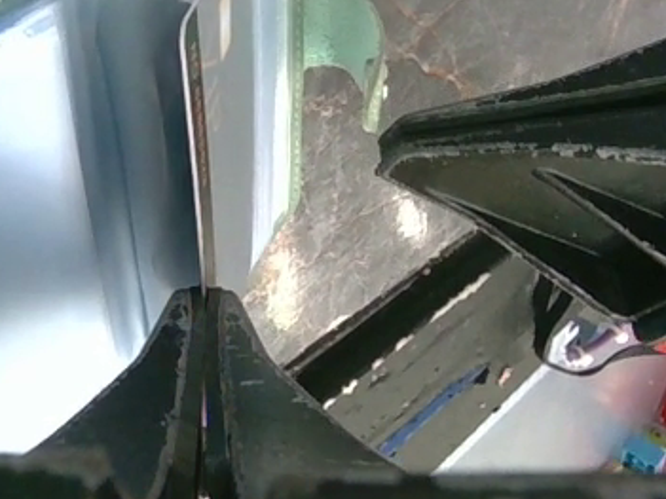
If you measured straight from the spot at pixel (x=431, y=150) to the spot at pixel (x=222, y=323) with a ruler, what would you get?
9.7 cm
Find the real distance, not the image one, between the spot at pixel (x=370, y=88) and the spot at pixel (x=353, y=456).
16.5 cm
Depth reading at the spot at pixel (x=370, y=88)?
23.2 cm
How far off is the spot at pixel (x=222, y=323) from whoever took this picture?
12.2 cm
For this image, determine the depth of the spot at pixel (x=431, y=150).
20.2 cm
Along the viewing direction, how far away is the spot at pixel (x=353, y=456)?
8.0 cm
